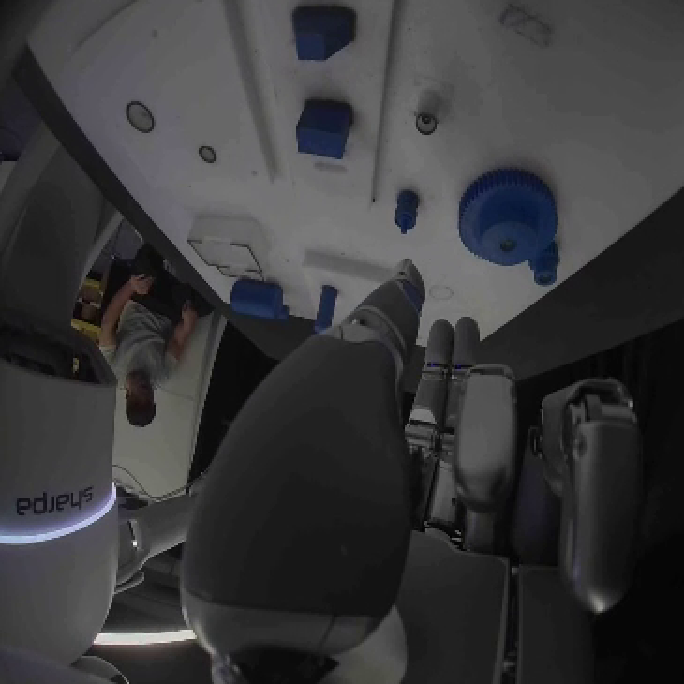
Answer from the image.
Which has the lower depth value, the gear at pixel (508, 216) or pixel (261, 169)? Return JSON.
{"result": "gear at pixel (508, 216)"}
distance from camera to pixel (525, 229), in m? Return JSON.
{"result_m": 0.118}
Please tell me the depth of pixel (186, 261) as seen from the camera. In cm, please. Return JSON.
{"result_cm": 30.4}
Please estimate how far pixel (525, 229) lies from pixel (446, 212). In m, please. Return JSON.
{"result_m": 0.054}
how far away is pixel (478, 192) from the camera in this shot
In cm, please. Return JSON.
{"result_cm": 12.4}
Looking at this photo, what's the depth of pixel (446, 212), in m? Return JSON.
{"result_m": 0.156}
